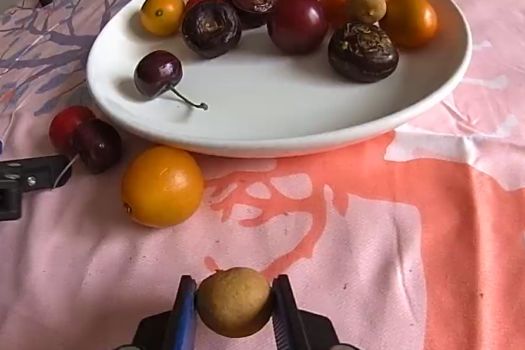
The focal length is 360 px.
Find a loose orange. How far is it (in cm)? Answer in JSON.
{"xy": [163, 186], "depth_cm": 14.9}
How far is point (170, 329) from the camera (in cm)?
9.0
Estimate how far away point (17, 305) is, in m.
0.157
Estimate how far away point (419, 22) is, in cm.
18.0
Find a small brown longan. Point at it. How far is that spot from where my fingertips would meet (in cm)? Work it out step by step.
Where the fingertips would meet: at (239, 295), depth ≈ 12.9 cm
Small brown longan: at (234, 303), depth ≈ 10.9 cm
Forward = object depth - fingertip depth = 10.9 - 12.9 = -2.0 cm
Right of the fingertips ≈ -0.2 cm
Down from the fingertips ≈ -0.3 cm
Total distance = √(forward² + right² + down²) = √((-2.0)² + (-0.2)² + (-0.3)²) = 2.0 cm
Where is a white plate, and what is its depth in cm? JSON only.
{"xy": [430, 88], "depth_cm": 15.6}
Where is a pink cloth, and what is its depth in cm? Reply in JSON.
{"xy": [507, 253], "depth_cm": 12.4}
